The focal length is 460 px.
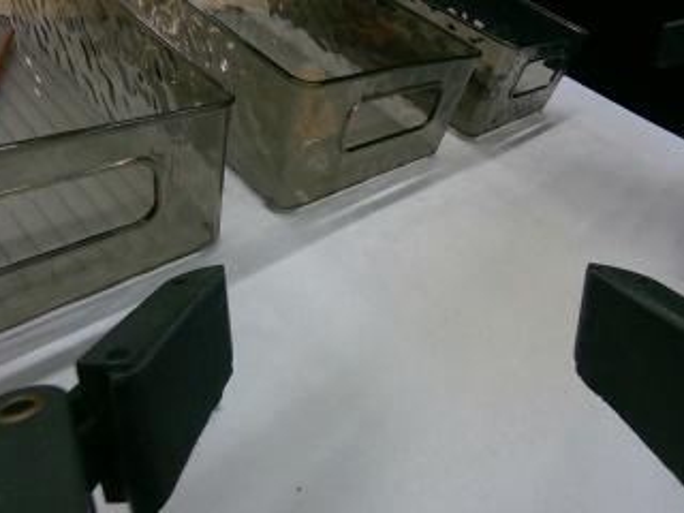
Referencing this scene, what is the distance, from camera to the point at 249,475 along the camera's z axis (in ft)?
0.516

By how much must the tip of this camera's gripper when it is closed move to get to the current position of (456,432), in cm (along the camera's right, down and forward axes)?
(3.0, 6.5, 7.4)

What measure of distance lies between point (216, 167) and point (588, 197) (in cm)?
29.1

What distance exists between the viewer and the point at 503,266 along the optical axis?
0.876 ft

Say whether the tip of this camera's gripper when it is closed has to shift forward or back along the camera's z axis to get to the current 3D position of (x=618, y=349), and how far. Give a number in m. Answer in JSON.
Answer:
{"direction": "back", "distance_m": 0.030}

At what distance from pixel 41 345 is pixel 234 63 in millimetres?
148

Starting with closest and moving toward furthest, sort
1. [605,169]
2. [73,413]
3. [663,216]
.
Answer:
[73,413], [663,216], [605,169]

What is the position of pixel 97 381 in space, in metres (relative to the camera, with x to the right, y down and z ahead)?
(-0.033, 0.017, 0.064)

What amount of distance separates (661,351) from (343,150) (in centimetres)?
19.8

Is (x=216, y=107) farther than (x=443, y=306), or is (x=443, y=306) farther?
(x=443, y=306)

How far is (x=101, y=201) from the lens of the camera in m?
0.228

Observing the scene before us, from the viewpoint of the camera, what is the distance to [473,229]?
28.5 cm

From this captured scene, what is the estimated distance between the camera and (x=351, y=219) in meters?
0.265

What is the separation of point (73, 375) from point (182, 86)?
0.405ft

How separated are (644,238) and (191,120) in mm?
322

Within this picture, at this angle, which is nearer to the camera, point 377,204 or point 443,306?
point 443,306

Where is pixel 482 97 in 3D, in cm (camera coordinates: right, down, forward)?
(10.7, -12.1, 34.6)

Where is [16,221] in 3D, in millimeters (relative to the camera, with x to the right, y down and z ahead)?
(-142, -16, 209)

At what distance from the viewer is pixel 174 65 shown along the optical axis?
0.201 meters

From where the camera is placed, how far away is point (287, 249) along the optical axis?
0.237 m

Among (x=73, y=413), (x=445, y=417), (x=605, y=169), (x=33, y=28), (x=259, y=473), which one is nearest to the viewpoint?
(x=73, y=413)

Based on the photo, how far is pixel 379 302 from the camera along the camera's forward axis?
22.5cm

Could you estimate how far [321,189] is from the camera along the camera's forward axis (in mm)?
262

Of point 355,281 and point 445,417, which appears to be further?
point 355,281

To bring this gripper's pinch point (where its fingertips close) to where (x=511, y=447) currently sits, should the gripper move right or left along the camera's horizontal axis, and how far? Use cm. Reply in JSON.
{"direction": "right", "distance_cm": 5.3}

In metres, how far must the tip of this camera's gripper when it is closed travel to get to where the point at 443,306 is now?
0.128

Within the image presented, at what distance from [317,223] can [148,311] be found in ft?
0.589
